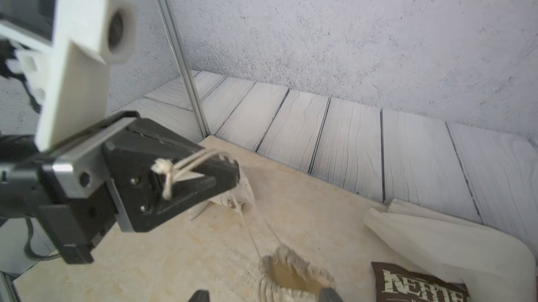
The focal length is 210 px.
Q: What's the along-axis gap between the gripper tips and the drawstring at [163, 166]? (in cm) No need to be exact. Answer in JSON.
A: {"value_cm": 5}
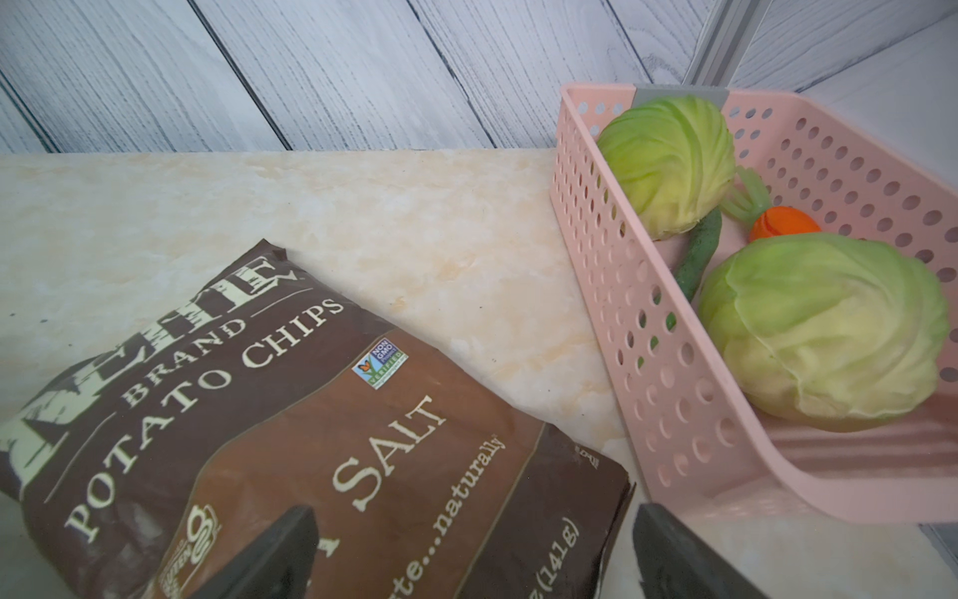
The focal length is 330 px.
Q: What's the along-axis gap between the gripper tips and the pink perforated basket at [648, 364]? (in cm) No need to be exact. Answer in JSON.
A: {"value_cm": 6}
